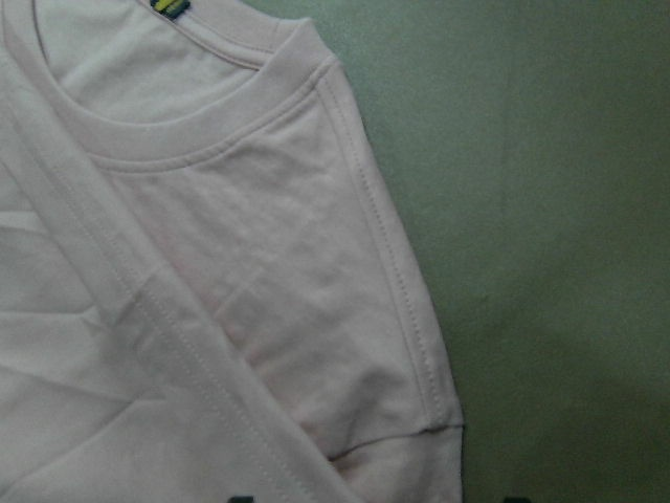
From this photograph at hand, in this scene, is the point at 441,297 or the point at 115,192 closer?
the point at 441,297

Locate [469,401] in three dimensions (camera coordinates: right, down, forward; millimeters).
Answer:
(42, 47, 151)

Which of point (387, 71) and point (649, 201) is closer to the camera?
point (649, 201)

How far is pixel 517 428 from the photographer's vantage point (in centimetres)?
14.6

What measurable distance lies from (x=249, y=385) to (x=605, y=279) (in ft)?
0.385

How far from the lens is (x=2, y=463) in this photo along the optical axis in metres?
0.179

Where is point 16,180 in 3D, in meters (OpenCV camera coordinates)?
(-0.132, -0.029, 0.200)

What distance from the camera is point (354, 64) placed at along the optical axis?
0.597 feet

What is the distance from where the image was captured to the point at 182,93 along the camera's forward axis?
0.196 m

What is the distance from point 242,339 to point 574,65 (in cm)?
14.7

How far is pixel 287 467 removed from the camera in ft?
0.495

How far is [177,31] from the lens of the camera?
0.202 meters

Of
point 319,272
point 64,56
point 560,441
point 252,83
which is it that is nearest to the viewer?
point 560,441

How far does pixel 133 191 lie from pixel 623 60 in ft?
0.601

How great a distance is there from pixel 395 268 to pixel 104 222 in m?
0.112

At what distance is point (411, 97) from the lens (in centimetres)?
17.4

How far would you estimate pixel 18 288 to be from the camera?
0.636ft

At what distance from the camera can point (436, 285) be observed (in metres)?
0.160

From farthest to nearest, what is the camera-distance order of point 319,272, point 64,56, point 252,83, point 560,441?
1. point 64,56
2. point 252,83
3. point 319,272
4. point 560,441

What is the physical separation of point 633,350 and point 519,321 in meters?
0.033

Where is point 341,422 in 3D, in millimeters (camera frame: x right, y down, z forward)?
(2, 55, 155)

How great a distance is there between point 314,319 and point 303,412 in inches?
1.20

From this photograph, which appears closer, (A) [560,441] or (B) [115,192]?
(A) [560,441]
